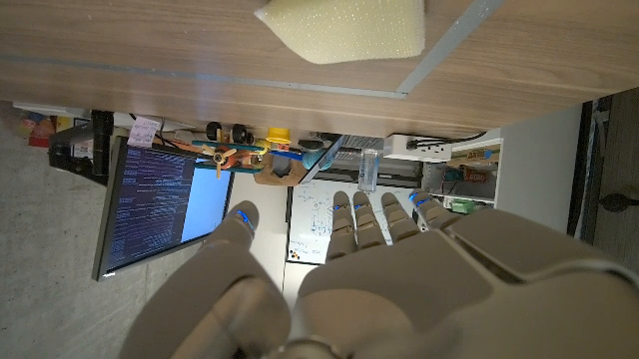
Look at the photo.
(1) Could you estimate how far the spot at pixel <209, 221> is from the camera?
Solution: 41.4in
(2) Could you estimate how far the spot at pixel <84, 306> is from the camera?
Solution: 45.4in
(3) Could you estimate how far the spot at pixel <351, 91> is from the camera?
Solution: 11.9in
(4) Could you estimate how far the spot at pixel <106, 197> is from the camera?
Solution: 23.2in
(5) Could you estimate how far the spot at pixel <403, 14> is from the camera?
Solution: 5.2in
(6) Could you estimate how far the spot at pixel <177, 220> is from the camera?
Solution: 33.1in
